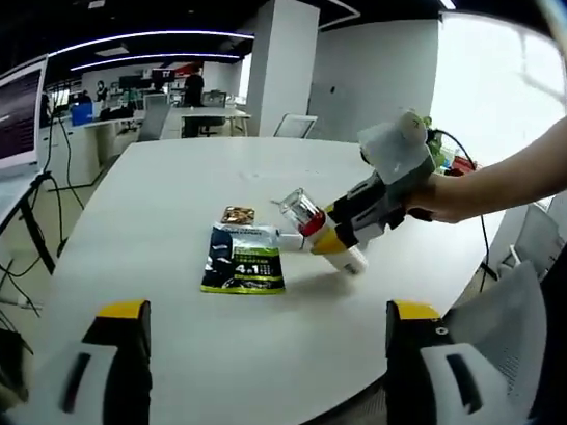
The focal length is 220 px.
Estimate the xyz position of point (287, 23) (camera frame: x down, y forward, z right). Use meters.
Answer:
(-2.554, 2.151, 0.099)

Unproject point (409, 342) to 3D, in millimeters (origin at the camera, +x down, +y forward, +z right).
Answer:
(53, 67, 52)

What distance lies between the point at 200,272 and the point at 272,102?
289.2 cm

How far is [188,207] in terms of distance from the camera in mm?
452

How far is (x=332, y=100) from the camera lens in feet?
10.599

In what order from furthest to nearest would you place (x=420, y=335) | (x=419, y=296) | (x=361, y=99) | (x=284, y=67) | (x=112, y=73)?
1. (x=112, y=73)
2. (x=361, y=99)
3. (x=284, y=67)
4. (x=419, y=296)
5. (x=420, y=335)

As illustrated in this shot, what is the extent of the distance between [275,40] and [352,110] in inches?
60.26

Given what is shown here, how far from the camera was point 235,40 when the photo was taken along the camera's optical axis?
4367 mm

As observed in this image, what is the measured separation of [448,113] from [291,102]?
2124mm

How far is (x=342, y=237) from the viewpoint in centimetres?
25.3

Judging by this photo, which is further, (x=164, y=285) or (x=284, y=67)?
(x=284, y=67)

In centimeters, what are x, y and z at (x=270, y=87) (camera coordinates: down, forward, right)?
(-166.4, 259.4, -15.5)

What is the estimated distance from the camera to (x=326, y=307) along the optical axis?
281 millimetres

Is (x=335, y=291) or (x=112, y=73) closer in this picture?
(x=335, y=291)

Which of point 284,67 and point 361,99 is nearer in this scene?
point 284,67

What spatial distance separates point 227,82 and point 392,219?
6532 millimetres

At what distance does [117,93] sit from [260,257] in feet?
18.487

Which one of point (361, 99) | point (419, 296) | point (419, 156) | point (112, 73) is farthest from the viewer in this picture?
point (112, 73)

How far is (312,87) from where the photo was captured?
3580mm

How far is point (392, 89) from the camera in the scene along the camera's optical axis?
7.565ft

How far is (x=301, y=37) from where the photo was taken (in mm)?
2352

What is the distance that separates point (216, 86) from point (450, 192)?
21.255 ft

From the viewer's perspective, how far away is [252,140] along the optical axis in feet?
3.531
